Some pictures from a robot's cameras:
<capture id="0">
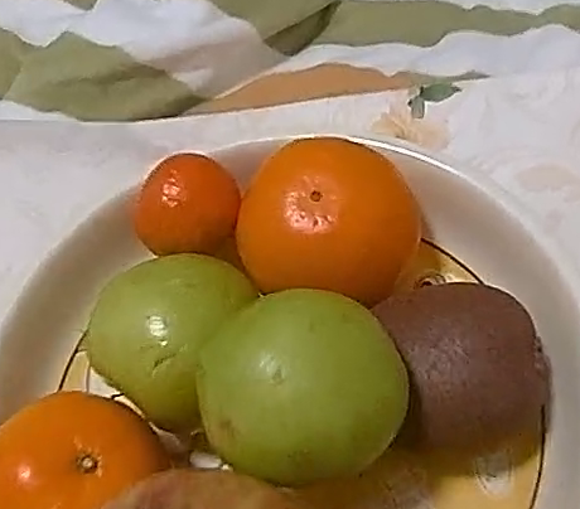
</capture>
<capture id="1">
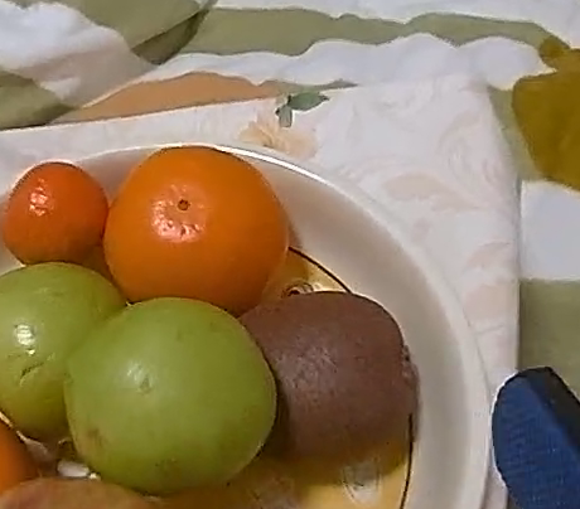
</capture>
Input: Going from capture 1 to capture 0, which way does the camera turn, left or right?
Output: left
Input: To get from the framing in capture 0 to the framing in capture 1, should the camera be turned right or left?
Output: right
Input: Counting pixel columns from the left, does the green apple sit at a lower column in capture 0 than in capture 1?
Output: no
